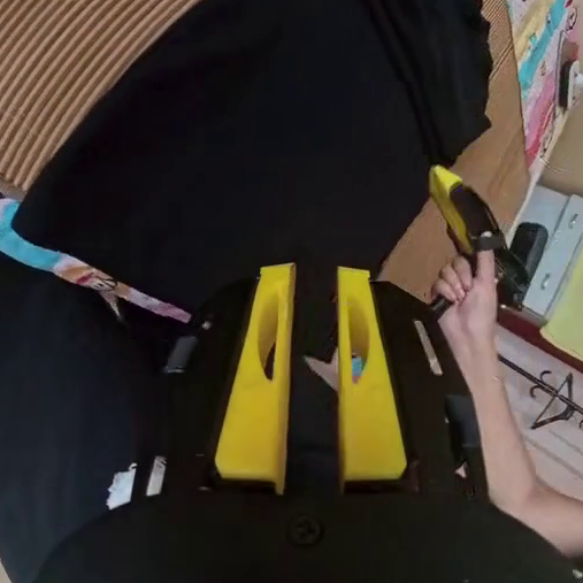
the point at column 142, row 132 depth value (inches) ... 9.0
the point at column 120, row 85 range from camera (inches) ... 7.7
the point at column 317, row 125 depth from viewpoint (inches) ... 12.8
